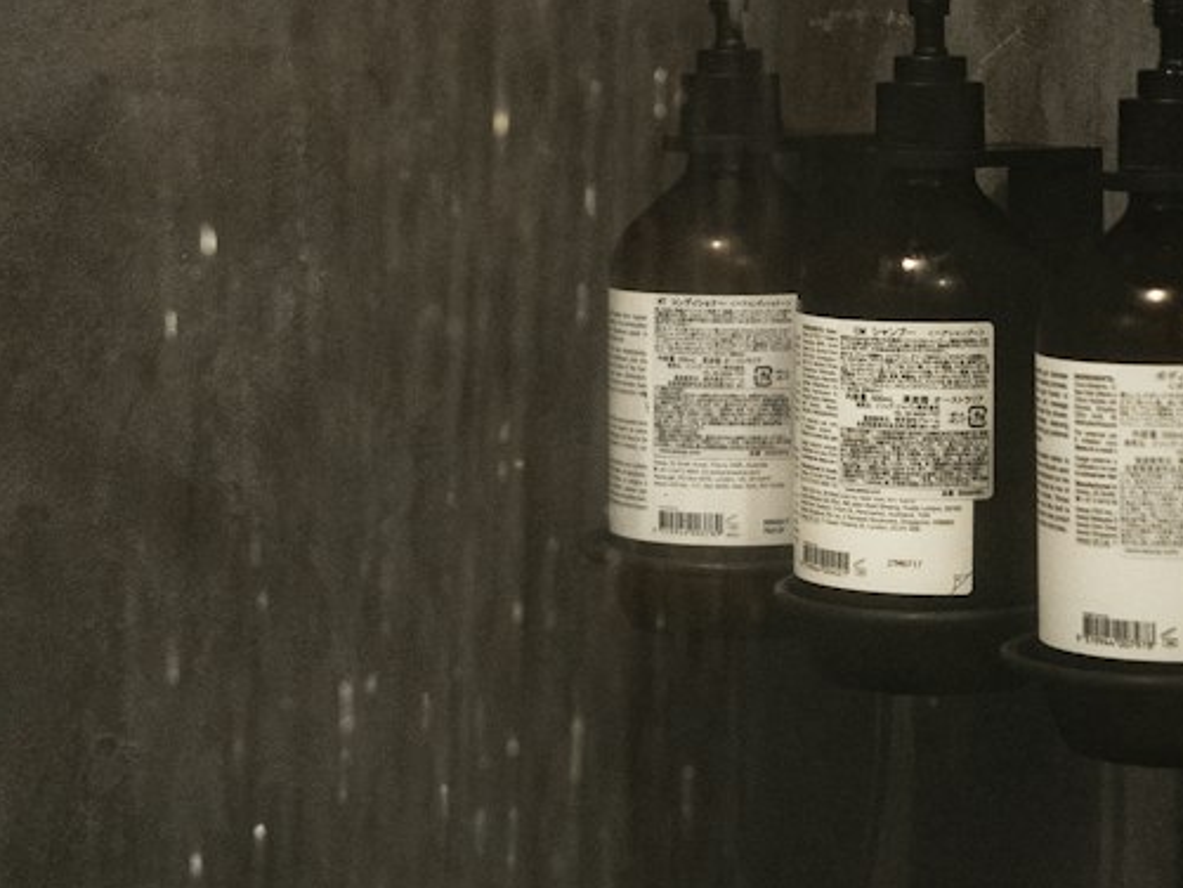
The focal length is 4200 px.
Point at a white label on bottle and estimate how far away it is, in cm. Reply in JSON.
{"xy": [1162, 511], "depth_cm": 112.2}
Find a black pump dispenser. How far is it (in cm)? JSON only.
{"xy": [1179, 447], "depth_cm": 112.1}
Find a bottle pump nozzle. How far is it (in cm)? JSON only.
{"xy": [1179, 81], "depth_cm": 116.0}
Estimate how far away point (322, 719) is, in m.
1.430
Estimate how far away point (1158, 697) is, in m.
1.126
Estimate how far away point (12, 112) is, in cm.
139.0
